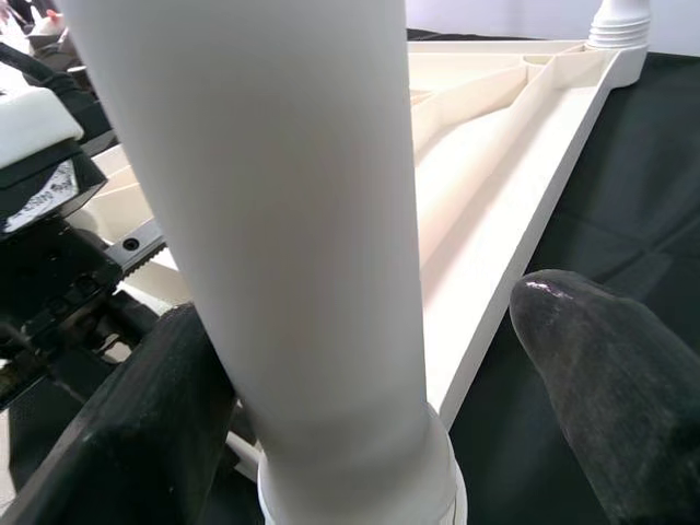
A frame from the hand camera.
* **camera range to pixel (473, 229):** 255 mm
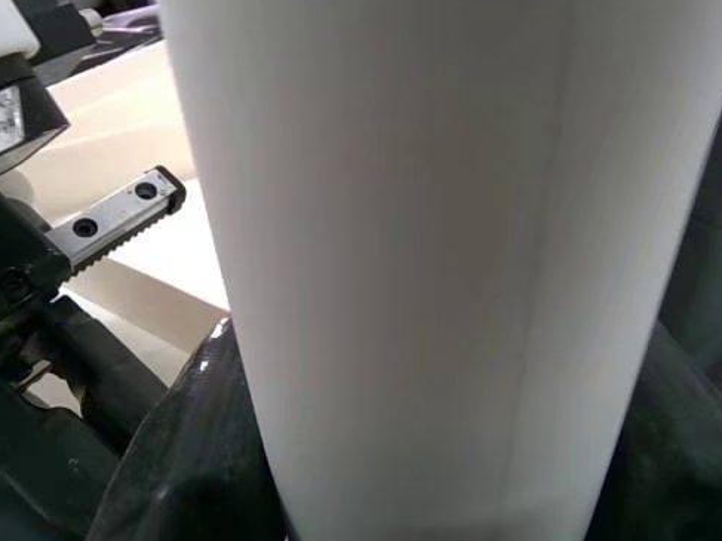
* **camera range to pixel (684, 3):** 42 mm
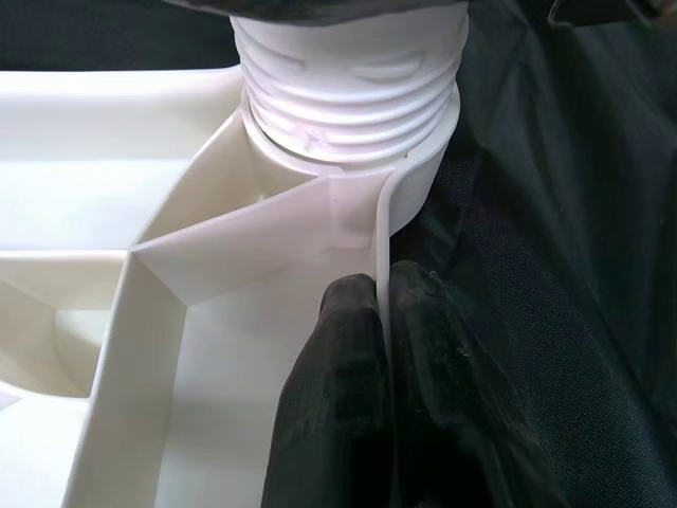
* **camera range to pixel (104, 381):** 92 mm
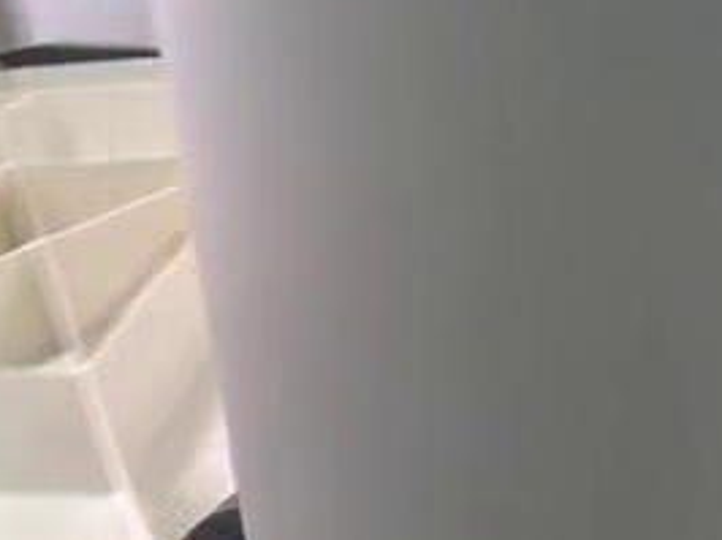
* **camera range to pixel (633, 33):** 45 mm
